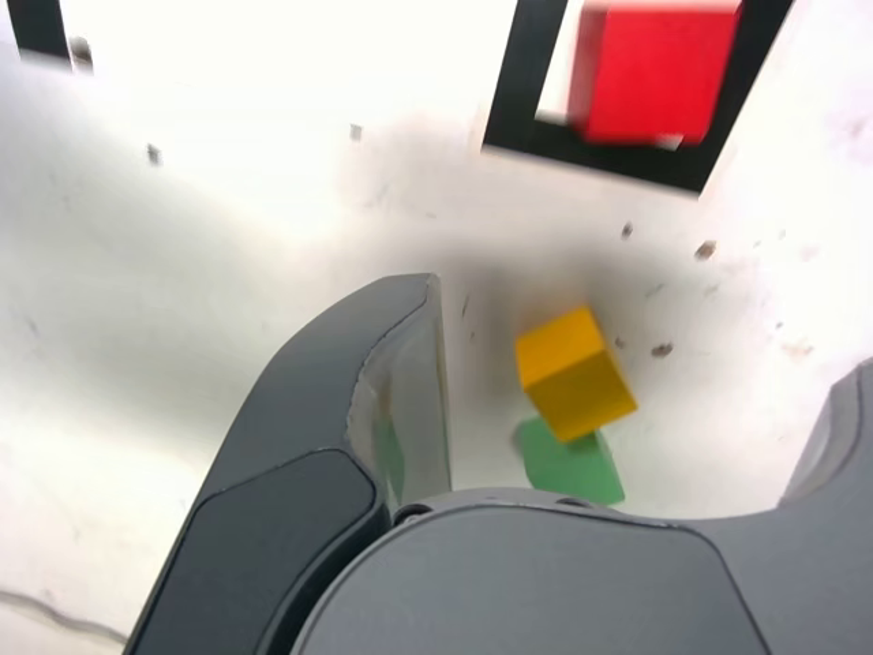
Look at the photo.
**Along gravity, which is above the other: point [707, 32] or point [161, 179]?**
point [707, 32]

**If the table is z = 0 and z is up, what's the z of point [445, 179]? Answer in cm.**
around 0 centimetres

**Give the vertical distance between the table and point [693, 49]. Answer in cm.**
around 4 centimetres

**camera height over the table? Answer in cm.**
around 23 centimetres

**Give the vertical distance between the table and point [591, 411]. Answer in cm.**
around 4 centimetres

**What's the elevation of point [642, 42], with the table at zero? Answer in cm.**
around 4 centimetres

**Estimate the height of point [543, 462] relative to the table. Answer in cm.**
around 3 centimetres

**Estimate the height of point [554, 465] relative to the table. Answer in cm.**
around 4 centimetres

